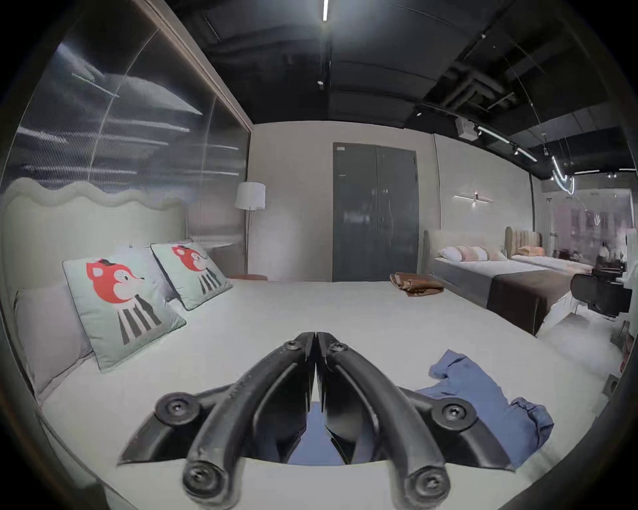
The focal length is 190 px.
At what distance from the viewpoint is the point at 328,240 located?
292.4 cm

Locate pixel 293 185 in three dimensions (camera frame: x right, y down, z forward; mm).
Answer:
(-400, -1079, 2822)

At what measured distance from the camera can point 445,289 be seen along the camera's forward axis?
1076 millimetres

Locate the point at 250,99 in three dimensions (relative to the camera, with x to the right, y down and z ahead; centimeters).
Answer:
(-129.7, -293.8, 261.7)

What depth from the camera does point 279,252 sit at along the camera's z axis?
2.925 m

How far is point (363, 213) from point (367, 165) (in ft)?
2.681

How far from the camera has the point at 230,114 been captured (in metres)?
1.932

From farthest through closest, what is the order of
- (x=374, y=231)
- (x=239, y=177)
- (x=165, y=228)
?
1. (x=374, y=231)
2. (x=239, y=177)
3. (x=165, y=228)

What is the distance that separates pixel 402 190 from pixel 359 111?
1.491m

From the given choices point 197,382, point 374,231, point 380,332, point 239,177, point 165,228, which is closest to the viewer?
point 197,382

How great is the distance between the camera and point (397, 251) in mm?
2972

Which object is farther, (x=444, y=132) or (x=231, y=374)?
(x=444, y=132)

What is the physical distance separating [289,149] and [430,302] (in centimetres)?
291.8

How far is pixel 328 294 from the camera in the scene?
1073 mm

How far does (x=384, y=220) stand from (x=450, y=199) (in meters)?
1.415

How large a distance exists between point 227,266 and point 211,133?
1.632 metres

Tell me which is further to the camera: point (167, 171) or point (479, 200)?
point (479, 200)

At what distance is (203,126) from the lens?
4.714ft

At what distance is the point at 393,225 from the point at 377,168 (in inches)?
37.98

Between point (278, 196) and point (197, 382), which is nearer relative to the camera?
point (197, 382)

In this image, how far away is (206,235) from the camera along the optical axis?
1.762 metres

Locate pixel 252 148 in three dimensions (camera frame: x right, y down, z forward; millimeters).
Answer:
(-1128, -1799, 2748)

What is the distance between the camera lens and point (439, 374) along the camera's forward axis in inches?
14.14
